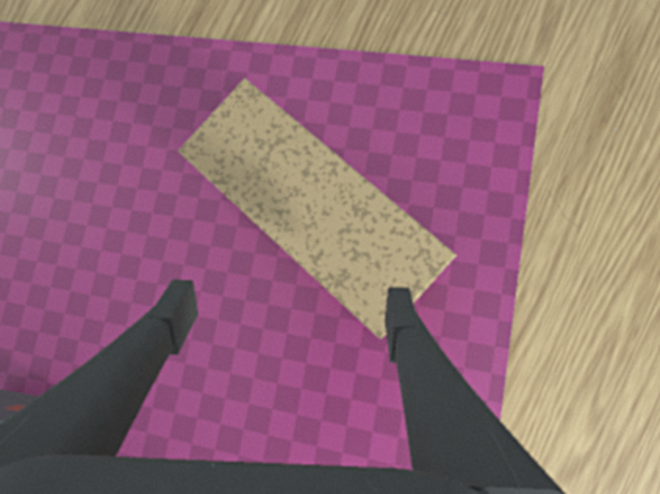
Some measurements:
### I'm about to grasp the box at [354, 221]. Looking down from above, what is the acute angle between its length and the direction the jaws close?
41°

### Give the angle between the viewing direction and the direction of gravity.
12°

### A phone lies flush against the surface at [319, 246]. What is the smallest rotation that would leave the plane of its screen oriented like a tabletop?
0°

